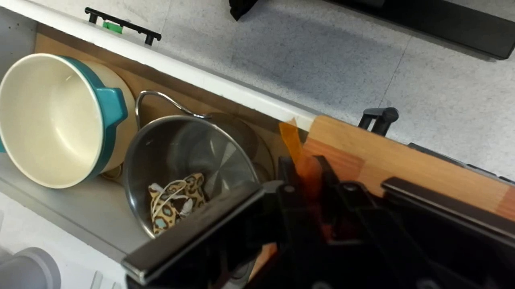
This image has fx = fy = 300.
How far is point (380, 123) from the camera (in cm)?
29.9
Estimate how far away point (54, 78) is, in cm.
32.4
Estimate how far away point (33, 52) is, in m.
0.354
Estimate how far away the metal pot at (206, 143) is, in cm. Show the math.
Actual size ≈ 11.9 cm
Opposite edges: (123, 176), (238, 119)
Size in the image = √((238 - 123)² + (176 - 119)²) = 128 px
Distance = focal length × actual size / size in the image = 300 × 11.9 / 128 = 27.9 cm
